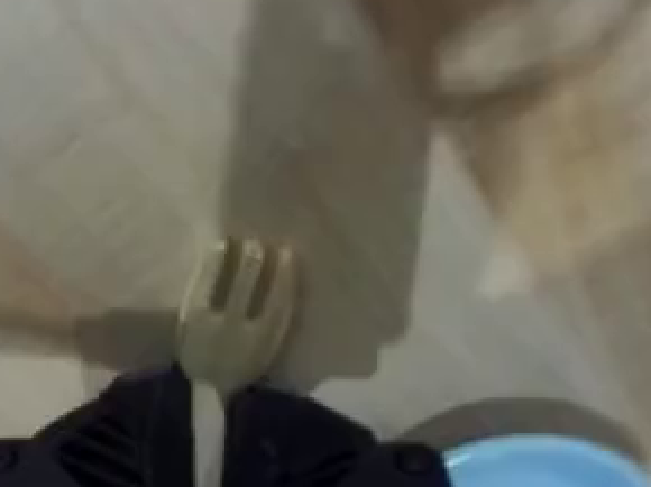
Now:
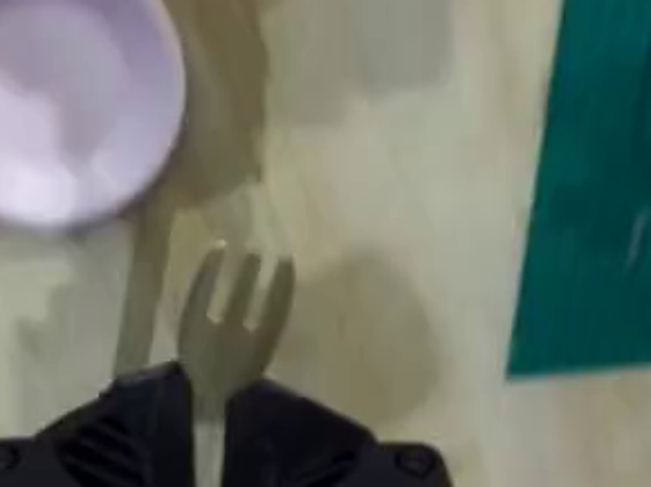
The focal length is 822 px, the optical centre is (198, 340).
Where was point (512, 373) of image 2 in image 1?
out of view
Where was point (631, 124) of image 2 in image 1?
out of view
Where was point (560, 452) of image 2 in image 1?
out of view
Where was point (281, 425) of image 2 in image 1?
on the gripper
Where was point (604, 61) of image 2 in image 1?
out of view
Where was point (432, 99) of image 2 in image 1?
out of view
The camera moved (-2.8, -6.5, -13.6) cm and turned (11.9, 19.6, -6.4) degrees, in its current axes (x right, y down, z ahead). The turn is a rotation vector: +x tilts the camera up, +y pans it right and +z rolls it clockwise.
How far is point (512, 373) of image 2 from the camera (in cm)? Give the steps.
Match in image 1: out of view, so can't triangulate
Estimated depth ≈ 31.8 cm
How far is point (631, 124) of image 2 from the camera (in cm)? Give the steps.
Match in image 1: out of view, so can't triangulate
Estimated depth ≈ 28.4 cm
